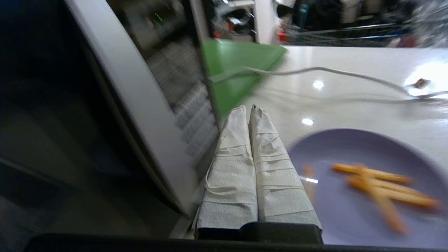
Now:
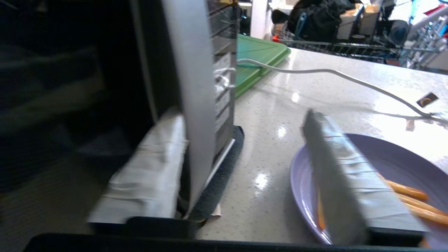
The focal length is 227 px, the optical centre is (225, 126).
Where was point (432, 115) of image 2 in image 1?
[426, 97]
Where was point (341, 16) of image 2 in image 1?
[343, 0]
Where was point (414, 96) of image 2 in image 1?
[413, 78]
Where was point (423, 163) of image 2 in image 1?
[406, 149]
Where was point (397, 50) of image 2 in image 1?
[409, 25]
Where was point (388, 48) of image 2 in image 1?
[399, 25]
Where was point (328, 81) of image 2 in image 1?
[324, 76]
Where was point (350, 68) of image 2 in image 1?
[349, 58]
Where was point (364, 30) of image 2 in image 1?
[372, 9]
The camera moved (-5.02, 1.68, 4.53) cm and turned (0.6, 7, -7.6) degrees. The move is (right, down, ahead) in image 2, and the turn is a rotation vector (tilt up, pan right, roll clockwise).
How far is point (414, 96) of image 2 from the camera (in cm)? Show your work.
In image 1: (413, 78)
Lens distortion: small
Without the rotation = (413, 78) rotated by (-0.6, -7, 7.6) degrees = (374, 106)
Disparity in x = 374 - 414 = -40 px
Pixels from centre = 374 - 225 = 149 px
Depth = (focal length · move right - pixels from centre · move ahead) / disparity = (227 · (-5.02) - 149 · 4.53) / (-40) = (-1139.54 - 674.97) / (-40) = -1814.51 / (-40) = 45.4 cm
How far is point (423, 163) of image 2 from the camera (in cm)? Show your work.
In image 1: (406, 149)
Lens distortion: small
Without the rotation = (406, 149) rotated by (-0.6, -7, 7.6) degrees = (361, 170)
Disparity in x = 361 - 423 = -62 px
Pixels from centre = 361 - 225 = 136 px
Depth = (focal length · move right - pixels from centre · move ahead) / disparity = (227 · (-5.02) - 136 · 4.53) / (-62) = (-1139.54 - 616.08) / (-62) = -1755.62 / (-62) = 28.3 cm
